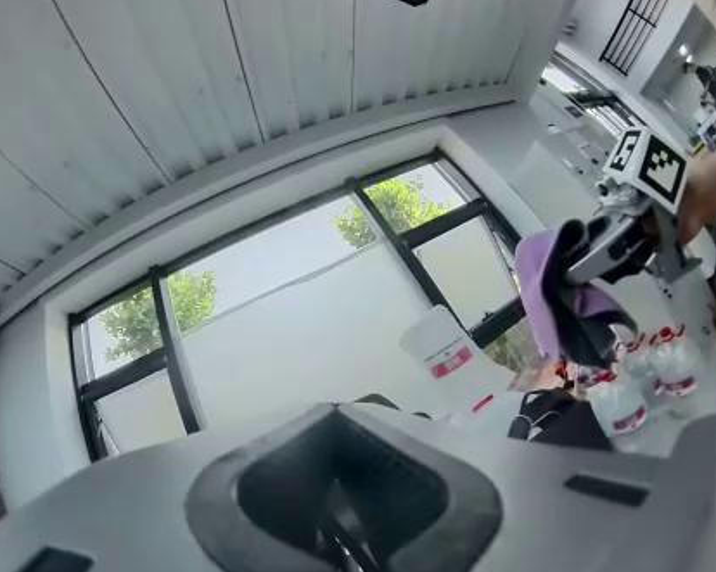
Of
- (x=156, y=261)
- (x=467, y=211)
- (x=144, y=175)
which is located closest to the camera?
(x=144, y=175)

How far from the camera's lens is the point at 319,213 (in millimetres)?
1938

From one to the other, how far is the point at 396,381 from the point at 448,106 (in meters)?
2.190

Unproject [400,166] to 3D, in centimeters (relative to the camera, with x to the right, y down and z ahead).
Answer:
(37.7, -101.6, 210.4)

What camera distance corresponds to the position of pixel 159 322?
4.836ft

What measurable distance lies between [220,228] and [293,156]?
0.742 meters

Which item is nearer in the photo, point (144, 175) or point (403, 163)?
point (144, 175)

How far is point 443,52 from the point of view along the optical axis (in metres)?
1.577

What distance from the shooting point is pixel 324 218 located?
1926 mm

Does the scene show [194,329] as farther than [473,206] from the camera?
No

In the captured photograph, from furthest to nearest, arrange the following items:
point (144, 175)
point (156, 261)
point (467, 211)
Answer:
point (467, 211)
point (156, 261)
point (144, 175)

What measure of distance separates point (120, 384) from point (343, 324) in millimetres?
1648

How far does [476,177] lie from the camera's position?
1949mm

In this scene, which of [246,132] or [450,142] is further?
[450,142]

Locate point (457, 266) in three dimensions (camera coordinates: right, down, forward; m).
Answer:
(0.734, -0.136, 1.880)

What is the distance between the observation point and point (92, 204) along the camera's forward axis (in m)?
1.166

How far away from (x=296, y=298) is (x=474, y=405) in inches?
47.56

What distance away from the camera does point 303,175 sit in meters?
1.688

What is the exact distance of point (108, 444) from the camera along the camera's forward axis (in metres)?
1.230

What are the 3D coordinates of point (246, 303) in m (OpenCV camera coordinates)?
(-0.752, 0.123, 1.663)

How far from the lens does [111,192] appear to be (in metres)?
1.203

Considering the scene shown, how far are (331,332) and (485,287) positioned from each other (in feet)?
3.813

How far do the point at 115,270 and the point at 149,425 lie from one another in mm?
1137
